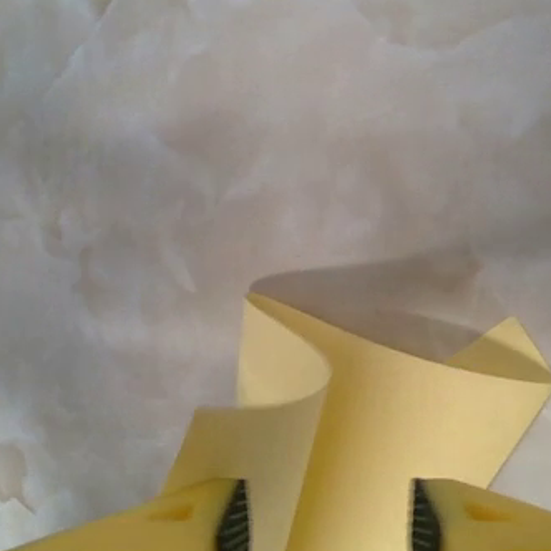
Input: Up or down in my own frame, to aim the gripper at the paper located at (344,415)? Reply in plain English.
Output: It's down.
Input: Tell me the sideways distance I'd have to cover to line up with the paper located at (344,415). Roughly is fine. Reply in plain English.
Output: About 3 mm to the right.
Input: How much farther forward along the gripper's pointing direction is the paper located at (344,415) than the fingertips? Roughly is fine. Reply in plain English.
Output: Roughly 50 mm.
